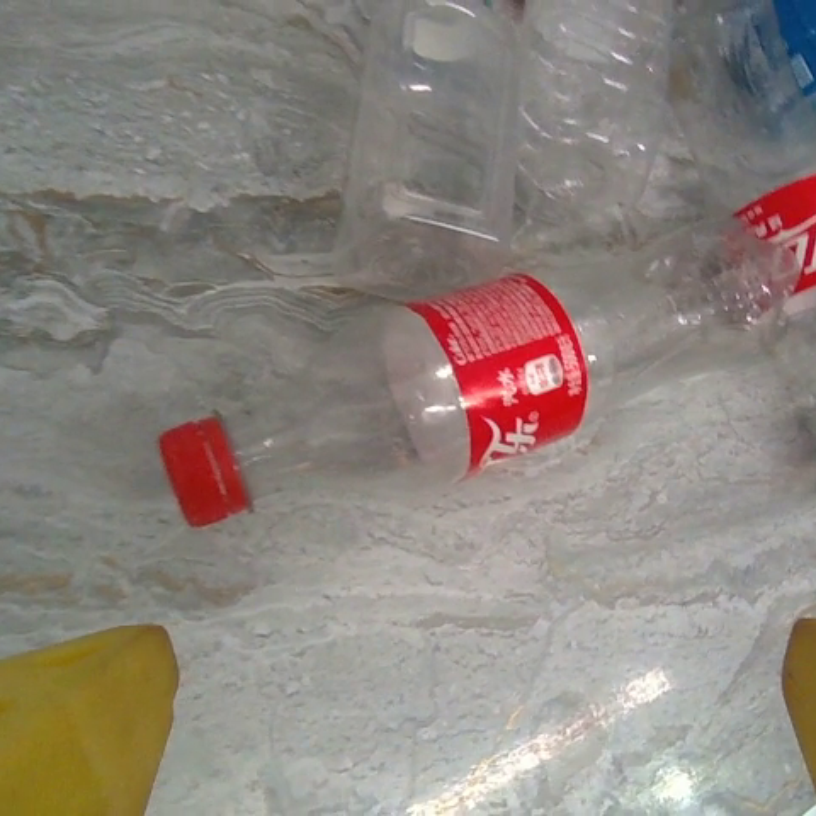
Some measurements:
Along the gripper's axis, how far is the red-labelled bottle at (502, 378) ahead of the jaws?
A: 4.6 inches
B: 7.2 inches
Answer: A
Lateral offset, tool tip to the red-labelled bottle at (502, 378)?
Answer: Right: 0.3 inches.
